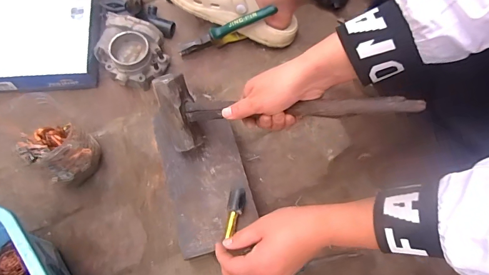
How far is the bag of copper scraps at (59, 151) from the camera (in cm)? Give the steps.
Opposite edges: (17, 151), (102, 151)
Actual size across the view ≈ 12.9 cm
Size in pixels = 102 - 17 = 85 px
Focal length ≈ 350 px
Depth = focal length * actual size / size in pixels = 350 * 12.9 / 85 = 53.1 cm
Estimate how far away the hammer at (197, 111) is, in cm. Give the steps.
Opposite edges: (171, 141), (423, 100)
Actual size across the view ≈ 31.5 cm
Size in pixels = sqrt((423 - 171)^2 + (141 - 100)^2) = 255 px
Depth = focal length * actual size / size in pixels = 350 * 31.5 / 255 = 43.2 cm
